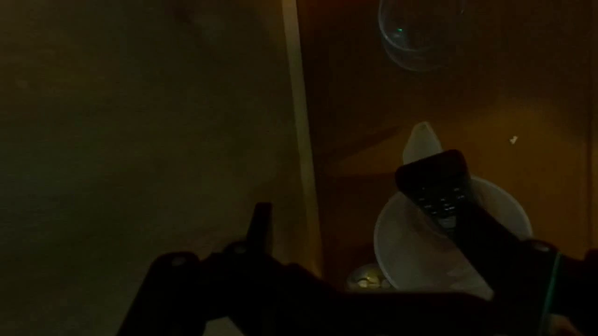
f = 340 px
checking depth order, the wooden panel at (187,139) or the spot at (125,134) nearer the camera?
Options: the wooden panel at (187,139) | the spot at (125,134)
the spot at (125,134)
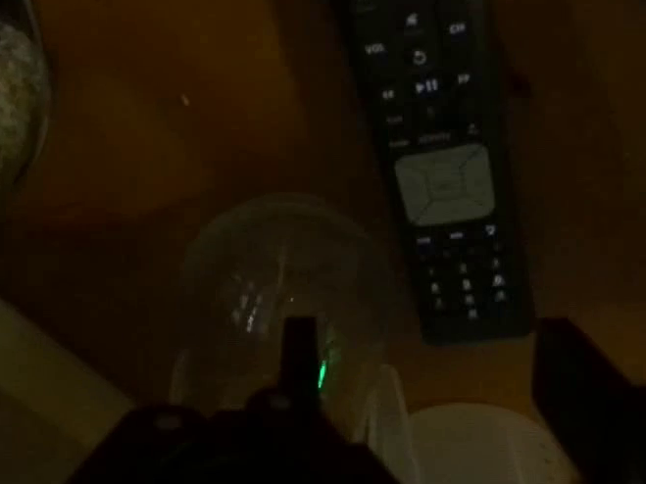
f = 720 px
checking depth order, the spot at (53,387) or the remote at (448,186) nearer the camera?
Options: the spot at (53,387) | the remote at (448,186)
the remote at (448,186)
